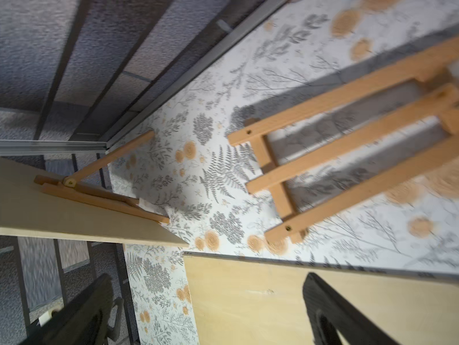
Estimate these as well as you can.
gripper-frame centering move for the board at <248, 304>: right by 78 millimeters / down by 283 millimeters
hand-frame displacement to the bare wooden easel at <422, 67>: right by 214 millimeters / up by 91 millimeters / forward by 155 millimeters
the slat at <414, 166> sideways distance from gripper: right by 215 millimeters
